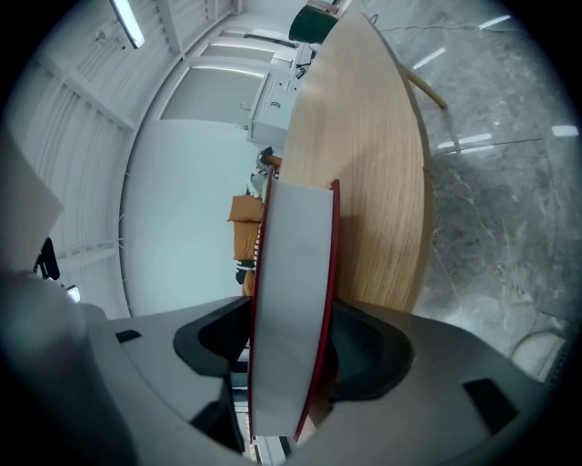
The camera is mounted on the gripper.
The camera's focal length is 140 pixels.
Estimate the distance from the camera to point (268, 336). Answer in cm. Return JSON.
=> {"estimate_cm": 7.7}
What is the direct line distance between point (281, 244) and point (179, 157)? Answer in cm. Return JSON.
=> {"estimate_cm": 237.7}
What distance is point (295, 326) from the camera at? Answer in cm. Return JSON.
=> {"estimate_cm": 7.8}
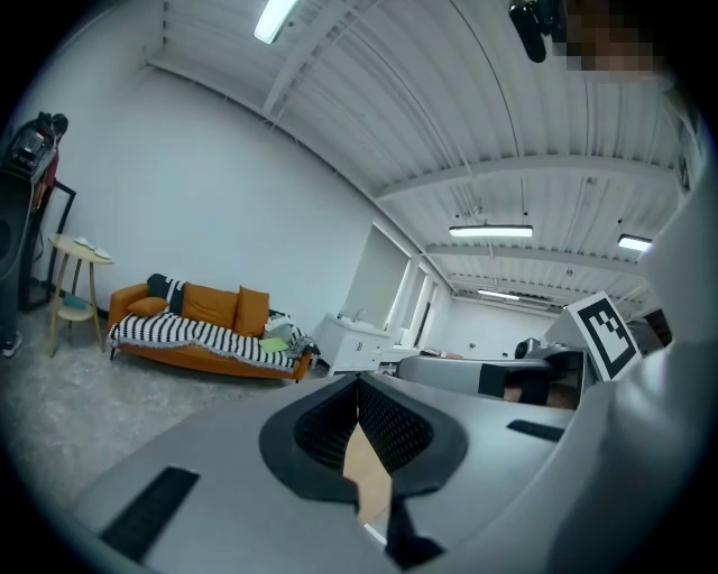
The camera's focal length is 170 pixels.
Estimate the distance from the camera to point (272, 270). Answer in cm. Return JSON.
=> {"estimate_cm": 183.7}
What is the direct line distance between point (342, 218) and point (392, 406)? Answer in cm. Return JSON.
=> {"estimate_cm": 254.1}
What distance is point (376, 198) from the camera at? Answer in cm. Return JSON.
=> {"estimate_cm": 243.1}
